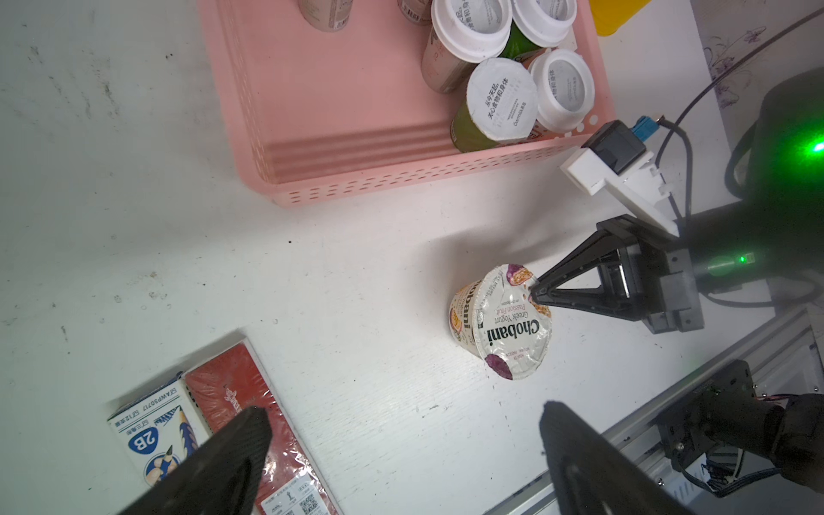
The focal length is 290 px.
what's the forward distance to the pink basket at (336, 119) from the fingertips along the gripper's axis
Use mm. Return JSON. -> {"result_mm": 244}
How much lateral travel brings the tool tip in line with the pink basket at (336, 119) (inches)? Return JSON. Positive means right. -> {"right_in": -2.7}
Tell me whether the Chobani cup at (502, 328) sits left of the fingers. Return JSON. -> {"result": false}
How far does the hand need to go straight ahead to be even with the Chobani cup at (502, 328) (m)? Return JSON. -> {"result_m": 0.127}
